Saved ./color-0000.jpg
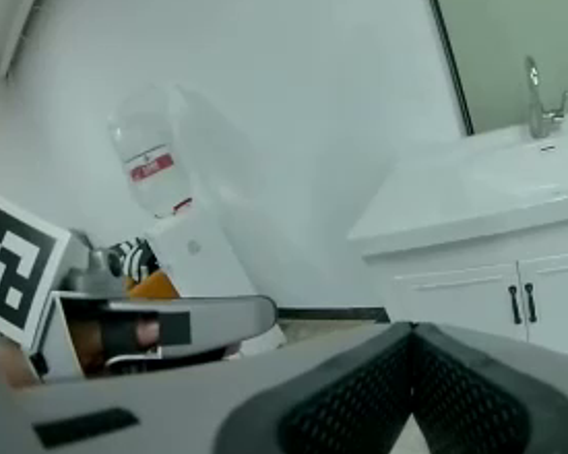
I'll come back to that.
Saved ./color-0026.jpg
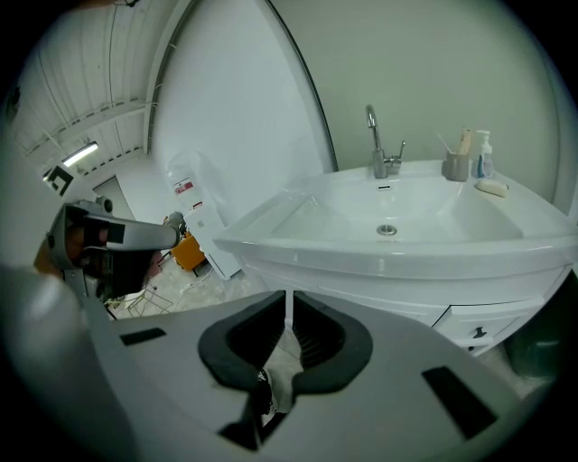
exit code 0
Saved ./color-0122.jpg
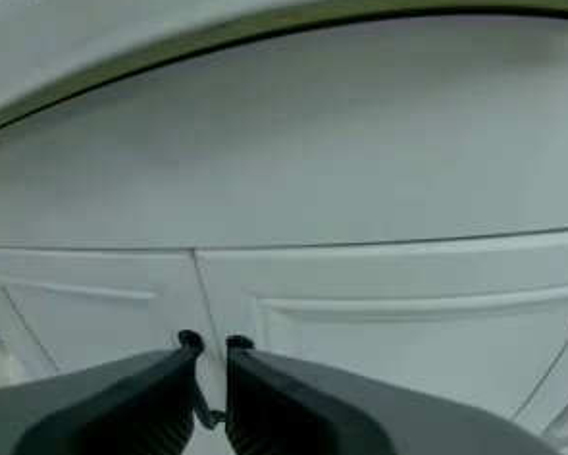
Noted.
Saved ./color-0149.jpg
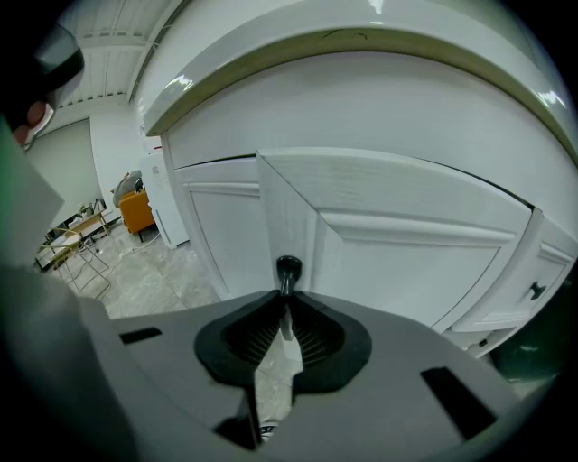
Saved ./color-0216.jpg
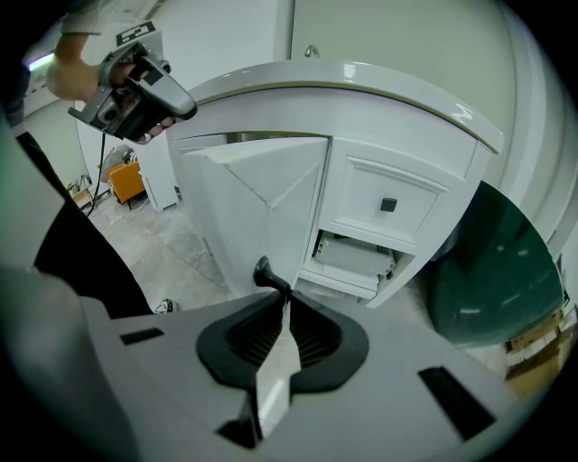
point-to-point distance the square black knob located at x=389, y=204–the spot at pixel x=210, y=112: 49.6 centimetres
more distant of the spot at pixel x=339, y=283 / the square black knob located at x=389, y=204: The spot at pixel x=339, y=283
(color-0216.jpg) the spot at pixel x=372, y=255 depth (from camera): 37.7 centimetres
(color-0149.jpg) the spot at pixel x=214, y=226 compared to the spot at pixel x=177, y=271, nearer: The spot at pixel x=214, y=226
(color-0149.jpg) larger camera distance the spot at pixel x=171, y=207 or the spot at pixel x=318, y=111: The spot at pixel x=171, y=207
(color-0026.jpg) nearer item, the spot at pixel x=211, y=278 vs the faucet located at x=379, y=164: The faucet located at x=379, y=164
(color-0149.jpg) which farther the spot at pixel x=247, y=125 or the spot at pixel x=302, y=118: The spot at pixel x=247, y=125
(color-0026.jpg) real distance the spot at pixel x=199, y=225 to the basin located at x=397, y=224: 150.6 centimetres
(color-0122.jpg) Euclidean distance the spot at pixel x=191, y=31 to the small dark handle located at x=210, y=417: 26.3 centimetres
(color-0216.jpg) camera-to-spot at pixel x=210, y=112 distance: 27.9 centimetres
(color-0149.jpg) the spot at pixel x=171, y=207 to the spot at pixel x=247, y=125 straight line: 129.6 centimetres
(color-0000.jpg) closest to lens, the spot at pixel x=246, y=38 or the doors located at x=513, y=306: The doors located at x=513, y=306
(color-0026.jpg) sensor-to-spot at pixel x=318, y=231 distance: 49.5 centimetres
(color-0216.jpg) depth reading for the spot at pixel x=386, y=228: 28.0 centimetres
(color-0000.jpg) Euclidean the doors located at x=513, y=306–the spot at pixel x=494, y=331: 10.3 centimetres
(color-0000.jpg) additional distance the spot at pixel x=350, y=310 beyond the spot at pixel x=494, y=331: 91.6 centimetres
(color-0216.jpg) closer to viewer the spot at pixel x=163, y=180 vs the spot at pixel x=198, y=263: The spot at pixel x=198, y=263
